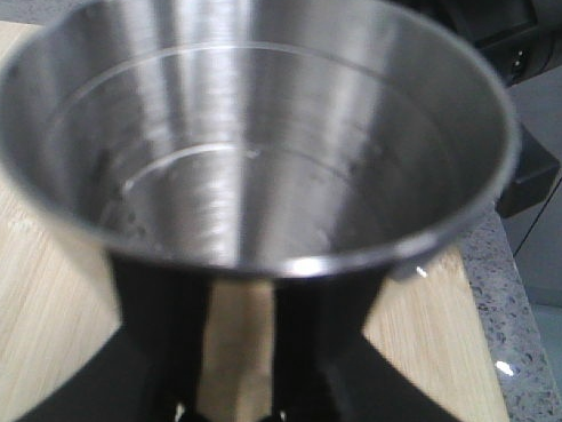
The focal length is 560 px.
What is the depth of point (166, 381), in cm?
7.9
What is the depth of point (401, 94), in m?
0.089
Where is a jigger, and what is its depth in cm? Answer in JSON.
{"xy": [241, 148], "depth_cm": 11.2}
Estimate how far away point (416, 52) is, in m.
0.084
